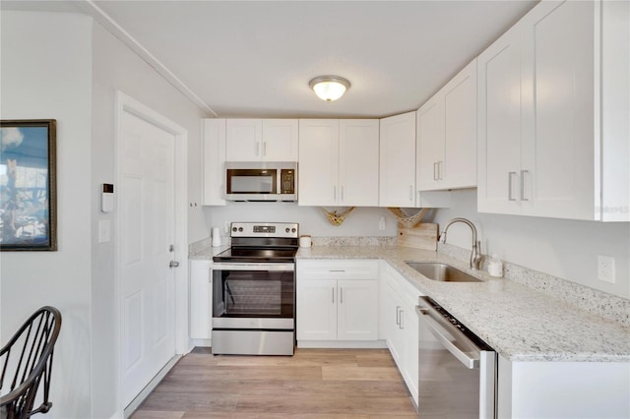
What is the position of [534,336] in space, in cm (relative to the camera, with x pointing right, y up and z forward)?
(83, -48, 103)

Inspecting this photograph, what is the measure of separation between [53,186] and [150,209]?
689 millimetres

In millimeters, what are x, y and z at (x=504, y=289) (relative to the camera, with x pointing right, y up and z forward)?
(1108, -469, 1591)

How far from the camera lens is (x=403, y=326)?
6.77 ft

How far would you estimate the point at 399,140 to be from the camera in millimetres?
2752

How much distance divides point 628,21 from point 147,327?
302 cm

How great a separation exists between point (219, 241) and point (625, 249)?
3092 millimetres

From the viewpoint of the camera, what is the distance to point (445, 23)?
1.47 m

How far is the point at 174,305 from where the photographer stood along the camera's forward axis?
245 cm

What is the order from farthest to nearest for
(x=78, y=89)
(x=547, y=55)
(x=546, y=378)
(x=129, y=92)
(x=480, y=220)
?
(x=480, y=220), (x=129, y=92), (x=78, y=89), (x=547, y=55), (x=546, y=378)

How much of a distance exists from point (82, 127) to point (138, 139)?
1.58 ft

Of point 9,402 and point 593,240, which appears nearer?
point 9,402

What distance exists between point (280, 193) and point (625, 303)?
2456 millimetres

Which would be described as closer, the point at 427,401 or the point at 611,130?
the point at 611,130

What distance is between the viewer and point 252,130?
2.88 metres

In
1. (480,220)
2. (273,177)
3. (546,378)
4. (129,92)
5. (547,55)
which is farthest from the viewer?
(273,177)

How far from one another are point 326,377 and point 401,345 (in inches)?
26.2

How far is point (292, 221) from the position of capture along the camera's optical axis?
3.22 meters

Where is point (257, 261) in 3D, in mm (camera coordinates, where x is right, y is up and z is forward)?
(-533, -478, 2518)

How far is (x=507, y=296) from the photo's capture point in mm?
1474

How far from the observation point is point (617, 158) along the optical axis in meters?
0.94

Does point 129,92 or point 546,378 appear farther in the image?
point 129,92

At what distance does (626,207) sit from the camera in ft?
3.10
